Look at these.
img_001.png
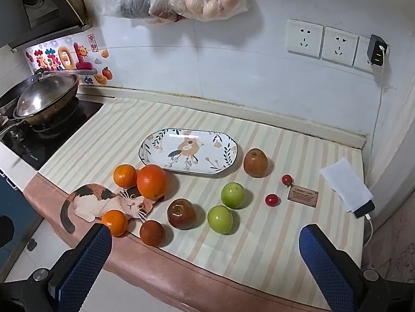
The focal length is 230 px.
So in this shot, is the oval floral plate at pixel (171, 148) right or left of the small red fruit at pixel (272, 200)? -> left
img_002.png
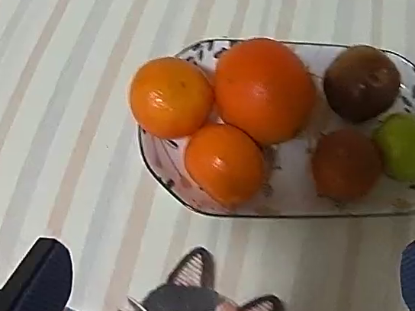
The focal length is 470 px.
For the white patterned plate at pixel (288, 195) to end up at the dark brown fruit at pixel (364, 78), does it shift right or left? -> right
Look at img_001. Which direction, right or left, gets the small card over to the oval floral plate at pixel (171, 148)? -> left
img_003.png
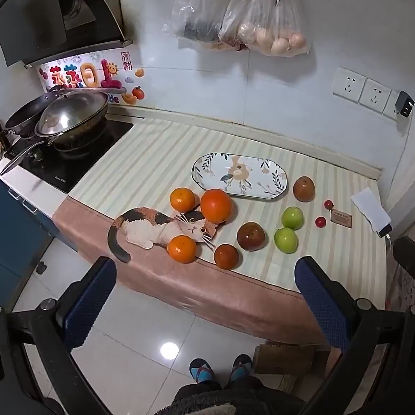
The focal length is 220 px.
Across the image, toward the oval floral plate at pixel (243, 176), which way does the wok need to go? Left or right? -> right
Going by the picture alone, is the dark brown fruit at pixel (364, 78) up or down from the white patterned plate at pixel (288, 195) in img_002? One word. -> up
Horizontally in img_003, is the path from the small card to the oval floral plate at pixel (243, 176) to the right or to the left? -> left
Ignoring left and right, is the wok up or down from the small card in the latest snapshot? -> up
